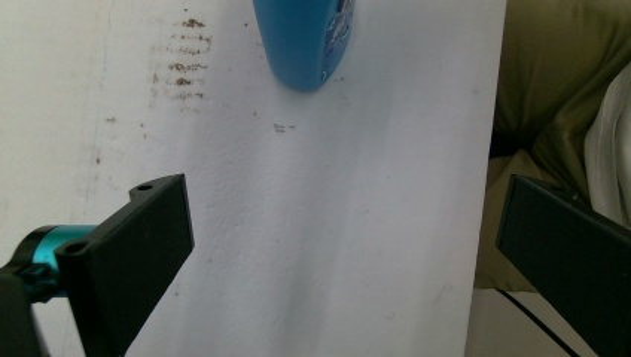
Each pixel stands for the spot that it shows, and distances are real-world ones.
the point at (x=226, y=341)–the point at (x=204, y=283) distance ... 0.045 metres.
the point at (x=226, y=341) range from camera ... 0.233 metres.
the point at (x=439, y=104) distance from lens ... 0.242 metres.
